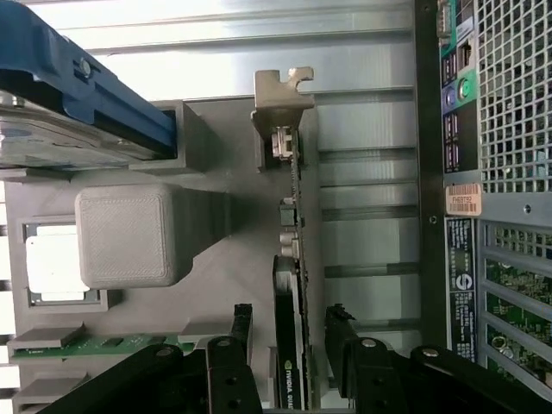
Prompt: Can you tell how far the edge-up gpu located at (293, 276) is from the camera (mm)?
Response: It's 157 mm away.

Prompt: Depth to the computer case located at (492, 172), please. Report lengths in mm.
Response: That's 168 mm.

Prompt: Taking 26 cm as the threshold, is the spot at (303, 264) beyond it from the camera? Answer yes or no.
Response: no

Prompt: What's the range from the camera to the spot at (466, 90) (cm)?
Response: Around 18.5 cm.

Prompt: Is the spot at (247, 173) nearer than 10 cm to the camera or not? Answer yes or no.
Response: no

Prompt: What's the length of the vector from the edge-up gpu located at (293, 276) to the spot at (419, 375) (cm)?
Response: roughly 7.3 cm

